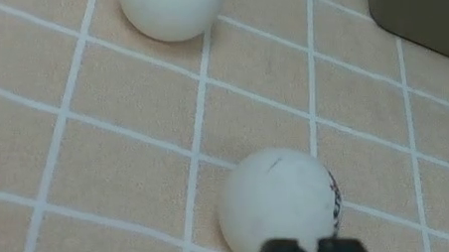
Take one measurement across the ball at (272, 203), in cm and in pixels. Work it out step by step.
Actual size ≈ 3.9 cm
Endpoints: (217, 209), (340, 197)
Apparent size = √((340 − 217)² + (209 − 197)²) = 124 px
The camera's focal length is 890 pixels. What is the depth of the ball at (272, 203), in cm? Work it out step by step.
Depth = focal length × actual size ÷ apparent size = 890 × 3.9 ÷ 124 = 28.0 cm
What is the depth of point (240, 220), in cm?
27.5
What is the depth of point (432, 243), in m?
0.342
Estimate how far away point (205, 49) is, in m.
0.354
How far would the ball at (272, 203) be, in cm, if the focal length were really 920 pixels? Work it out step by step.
Depth = focal length × actual size ÷ apparent size = 920 × 3.9 ÷ 124 = 28.9 cm
